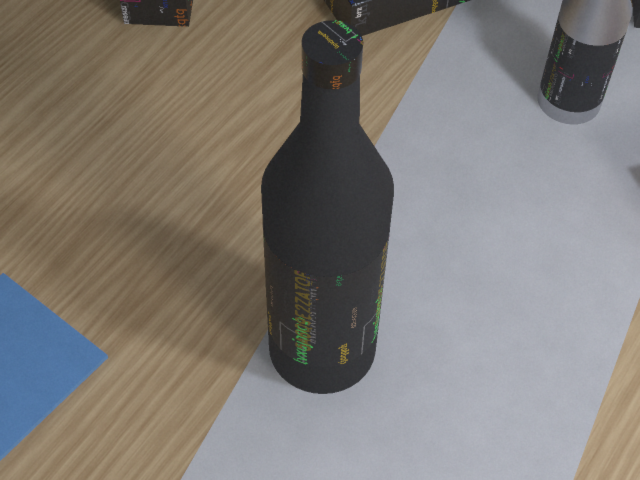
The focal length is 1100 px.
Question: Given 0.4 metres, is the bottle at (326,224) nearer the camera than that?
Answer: no

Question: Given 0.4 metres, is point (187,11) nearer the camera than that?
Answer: no

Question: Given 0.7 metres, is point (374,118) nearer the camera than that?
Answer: no

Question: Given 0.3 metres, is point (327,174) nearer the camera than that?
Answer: no

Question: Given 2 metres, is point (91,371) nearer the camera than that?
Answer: yes

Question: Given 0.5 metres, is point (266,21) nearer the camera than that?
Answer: no

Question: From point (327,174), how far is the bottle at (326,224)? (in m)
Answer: 0.031

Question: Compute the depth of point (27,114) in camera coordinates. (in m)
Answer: 0.896

